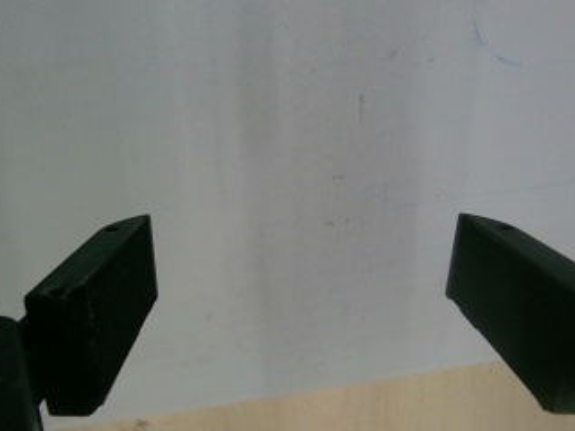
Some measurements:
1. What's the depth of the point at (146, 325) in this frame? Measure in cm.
23.0 cm
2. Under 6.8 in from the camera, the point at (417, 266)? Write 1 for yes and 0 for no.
0
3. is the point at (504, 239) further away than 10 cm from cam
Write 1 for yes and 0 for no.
0
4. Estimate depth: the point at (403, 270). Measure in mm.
247 mm
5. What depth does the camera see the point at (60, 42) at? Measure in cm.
18.2 cm
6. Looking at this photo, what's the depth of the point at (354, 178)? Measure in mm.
225 mm
